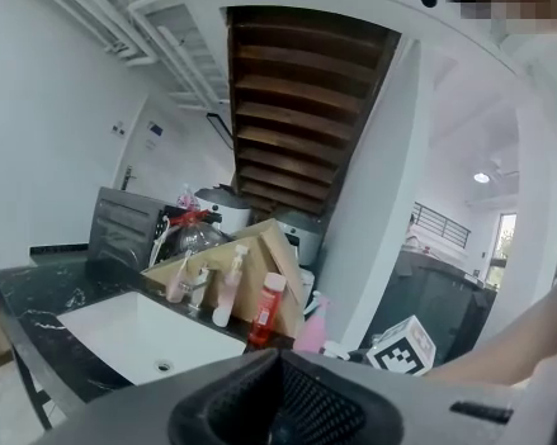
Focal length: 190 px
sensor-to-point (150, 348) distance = 462 millimetres
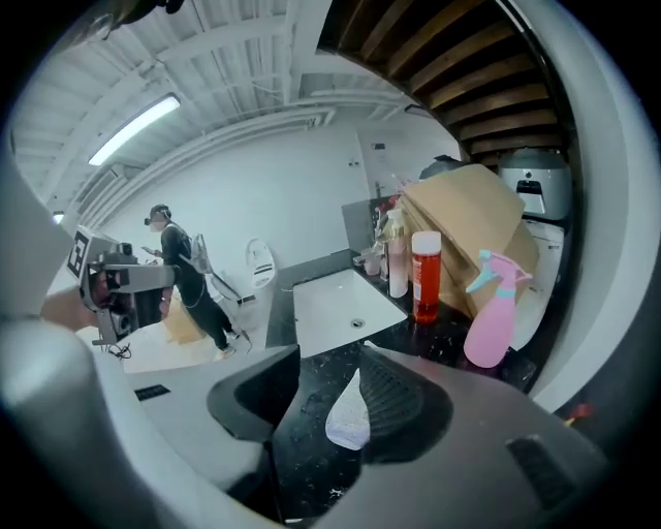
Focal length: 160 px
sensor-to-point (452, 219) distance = 280 millimetres
